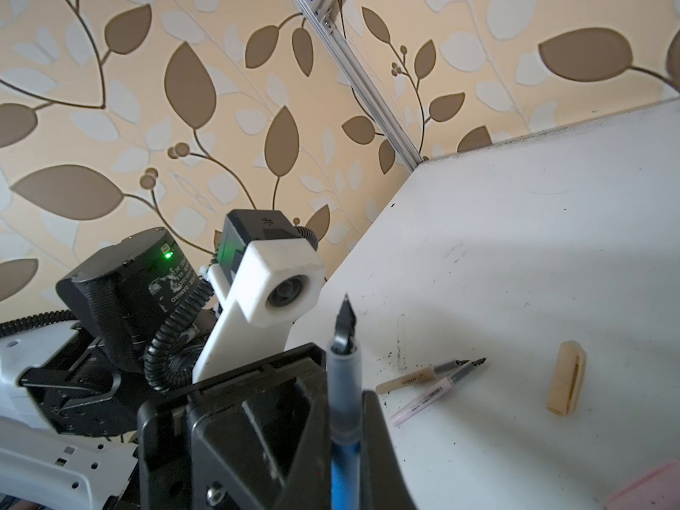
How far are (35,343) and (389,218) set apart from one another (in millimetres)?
591

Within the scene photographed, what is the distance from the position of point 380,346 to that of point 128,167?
1.881 ft

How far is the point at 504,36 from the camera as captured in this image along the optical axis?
446mm

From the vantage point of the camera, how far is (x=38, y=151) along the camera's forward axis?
508 millimetres

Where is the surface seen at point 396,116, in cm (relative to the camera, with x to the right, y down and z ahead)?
(15.1, -34.6, 75.2)

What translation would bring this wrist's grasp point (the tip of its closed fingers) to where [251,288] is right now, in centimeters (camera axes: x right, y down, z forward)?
(-3.6, -3.6, 2.0)

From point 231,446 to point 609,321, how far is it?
0.306m

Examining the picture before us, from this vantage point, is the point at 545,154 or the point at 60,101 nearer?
the point at 545,154

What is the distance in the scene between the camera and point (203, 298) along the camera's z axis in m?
0.154

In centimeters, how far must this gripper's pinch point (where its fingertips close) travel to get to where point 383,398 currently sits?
29.3

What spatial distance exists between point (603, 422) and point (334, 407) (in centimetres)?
24.3

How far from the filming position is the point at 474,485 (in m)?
0.239

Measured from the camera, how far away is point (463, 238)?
1.463 feet

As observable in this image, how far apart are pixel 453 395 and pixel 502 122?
50.2 centimetres

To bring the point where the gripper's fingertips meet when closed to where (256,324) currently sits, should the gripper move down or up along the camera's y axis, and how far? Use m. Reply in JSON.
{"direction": "up", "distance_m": 0.021}

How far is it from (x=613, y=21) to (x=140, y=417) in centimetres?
60.1

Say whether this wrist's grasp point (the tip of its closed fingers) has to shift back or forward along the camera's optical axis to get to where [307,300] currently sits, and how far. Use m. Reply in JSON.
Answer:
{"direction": "forward", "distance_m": 0.036}

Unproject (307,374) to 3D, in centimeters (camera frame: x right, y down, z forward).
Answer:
(-1.8, 6.2, 16.0)

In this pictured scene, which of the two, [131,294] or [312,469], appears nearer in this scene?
[312,469]

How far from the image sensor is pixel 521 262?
1.136 feet

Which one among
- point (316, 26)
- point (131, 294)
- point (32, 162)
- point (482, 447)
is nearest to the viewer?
point (131, 294)

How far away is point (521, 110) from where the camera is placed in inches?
20.17

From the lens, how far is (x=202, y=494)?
117 mm

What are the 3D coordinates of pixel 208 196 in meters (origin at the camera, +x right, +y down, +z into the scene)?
(-0.287, -0.122, 0.627)

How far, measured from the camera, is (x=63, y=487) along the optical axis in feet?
0.965

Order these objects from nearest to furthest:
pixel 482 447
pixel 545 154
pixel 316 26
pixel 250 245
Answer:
pixel 250 245 < pixel 482 447 < pixel 545 154 < pixel 316 26

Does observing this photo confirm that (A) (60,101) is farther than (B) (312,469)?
Yes
